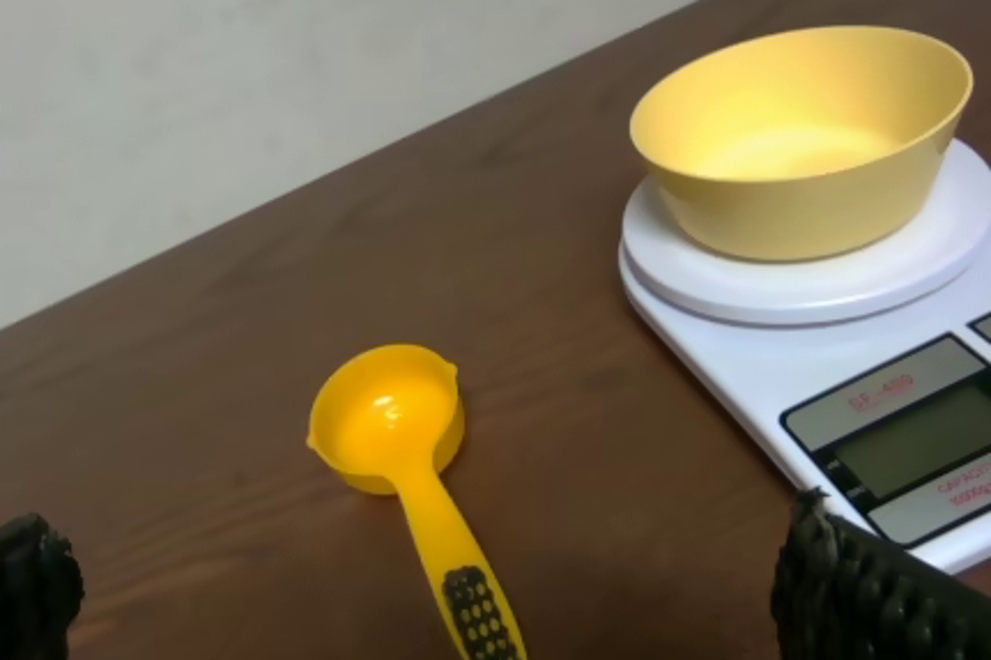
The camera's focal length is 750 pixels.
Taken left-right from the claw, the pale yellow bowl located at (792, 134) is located 6.2 inches to the right.
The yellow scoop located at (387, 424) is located 9.0 inches from the end effector's fingertips.
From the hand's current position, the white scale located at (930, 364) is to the right.
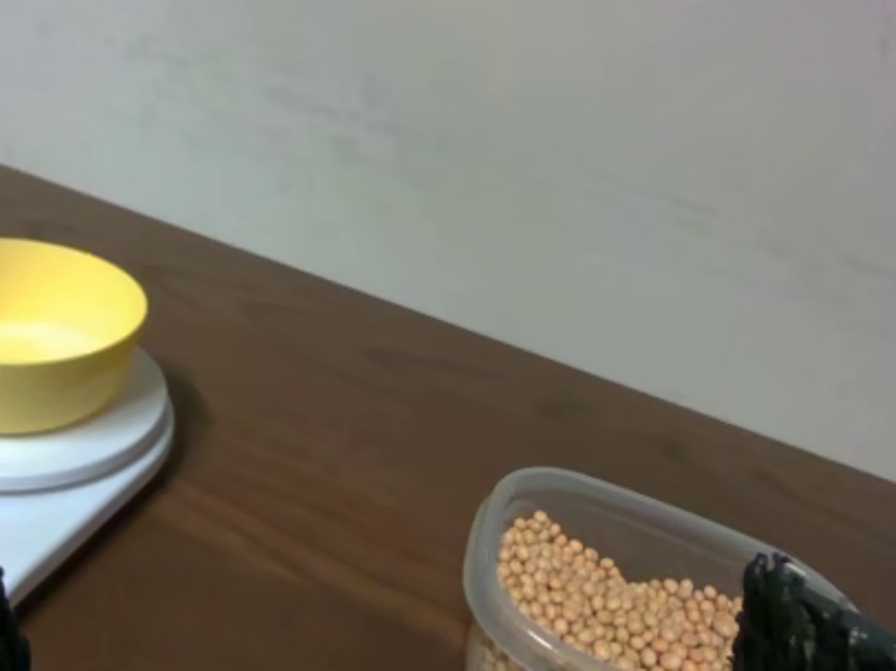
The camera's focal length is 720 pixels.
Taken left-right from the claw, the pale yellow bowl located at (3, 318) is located 7.2 inches to the left.
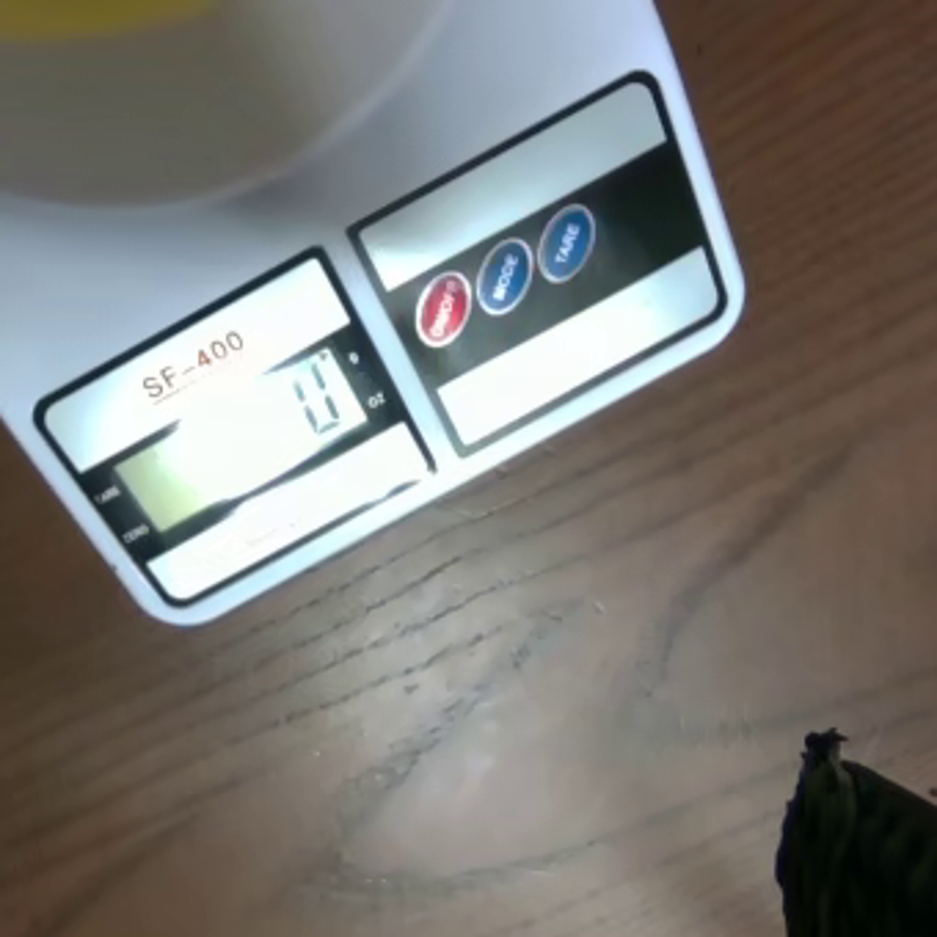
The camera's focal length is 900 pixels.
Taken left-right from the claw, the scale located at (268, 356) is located 0.8 inches to the left.
